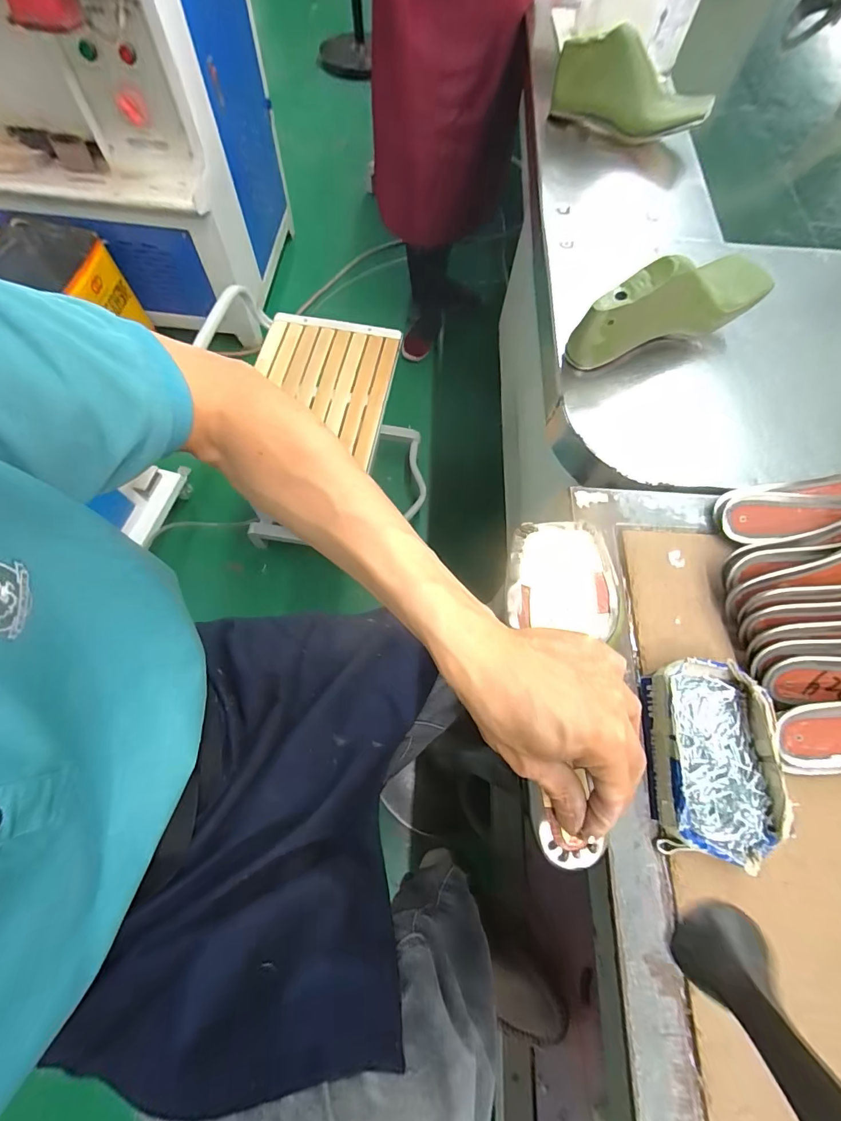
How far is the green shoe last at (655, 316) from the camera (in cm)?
45.2
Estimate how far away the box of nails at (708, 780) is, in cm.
30.9
